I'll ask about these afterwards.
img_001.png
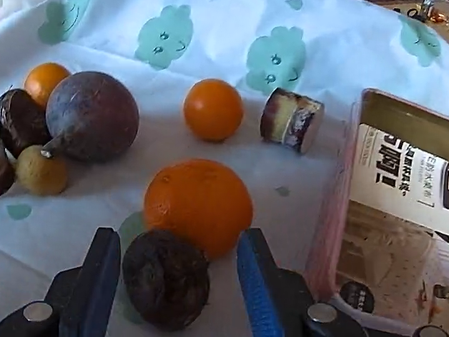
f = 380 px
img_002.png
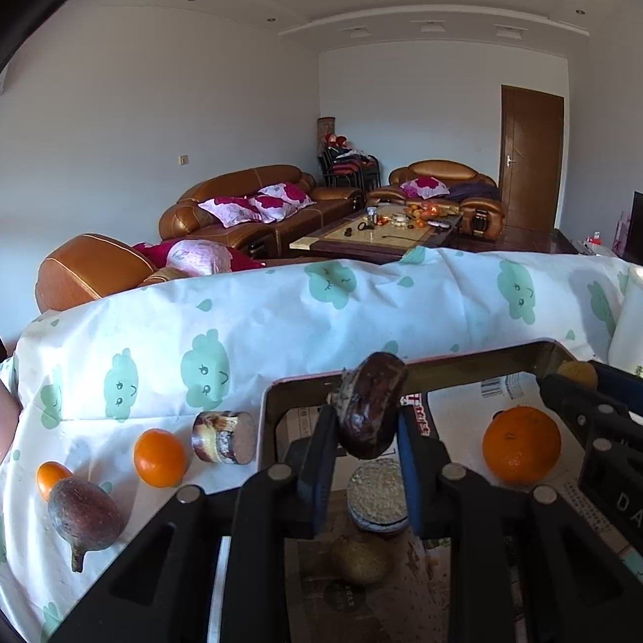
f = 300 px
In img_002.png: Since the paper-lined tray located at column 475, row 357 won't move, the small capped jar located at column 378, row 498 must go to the right in the image to meet it.
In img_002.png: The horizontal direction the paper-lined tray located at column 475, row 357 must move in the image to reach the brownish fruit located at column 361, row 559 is left.
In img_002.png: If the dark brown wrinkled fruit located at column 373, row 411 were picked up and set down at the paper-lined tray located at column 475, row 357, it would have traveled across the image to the right.
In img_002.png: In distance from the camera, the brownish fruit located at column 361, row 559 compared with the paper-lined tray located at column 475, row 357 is closer.
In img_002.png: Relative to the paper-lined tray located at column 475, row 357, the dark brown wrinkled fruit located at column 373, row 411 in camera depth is closer.
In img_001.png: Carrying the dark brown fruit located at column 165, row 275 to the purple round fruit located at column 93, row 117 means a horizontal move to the left in the frame.
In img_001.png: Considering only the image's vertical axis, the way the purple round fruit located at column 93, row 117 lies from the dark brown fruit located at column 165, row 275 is up.
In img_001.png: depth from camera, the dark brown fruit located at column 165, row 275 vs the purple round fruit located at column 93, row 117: closer
